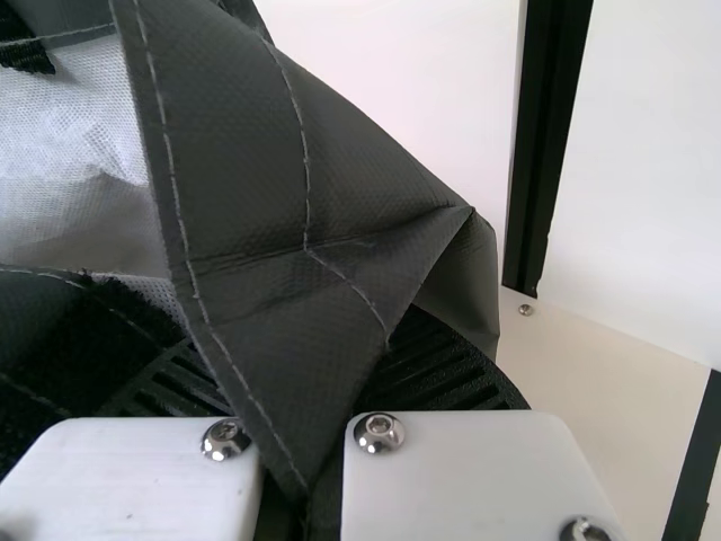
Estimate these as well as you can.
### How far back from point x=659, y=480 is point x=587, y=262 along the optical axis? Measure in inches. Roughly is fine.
around 2 inches

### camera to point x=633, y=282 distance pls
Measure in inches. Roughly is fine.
around 15 inches

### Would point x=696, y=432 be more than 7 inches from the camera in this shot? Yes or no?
yes

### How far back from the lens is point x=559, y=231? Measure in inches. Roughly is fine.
around 15 inches

